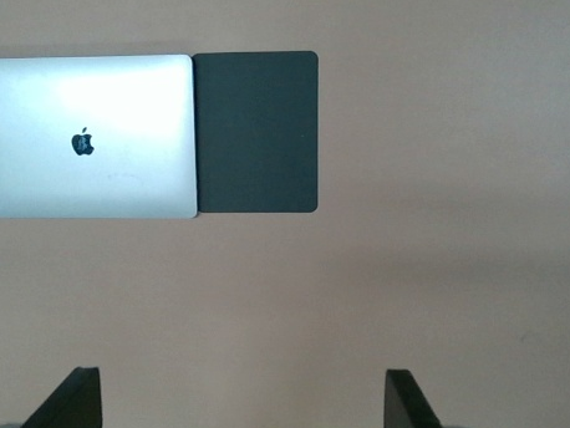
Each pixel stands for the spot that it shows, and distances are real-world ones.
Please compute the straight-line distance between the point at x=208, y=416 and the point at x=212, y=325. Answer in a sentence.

distance from the point at x=208, y=416 to the point at x=212, y=325 is roughly 142 mm

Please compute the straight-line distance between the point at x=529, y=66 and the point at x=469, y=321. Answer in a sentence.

distance from the point at x=529, y=66 to the point at x=469, y=321 is roughly 344 mm

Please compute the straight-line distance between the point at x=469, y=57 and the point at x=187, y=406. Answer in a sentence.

distance from the point at x=469, y=57 to the point at x=187, y=406 is roughly 616 mm

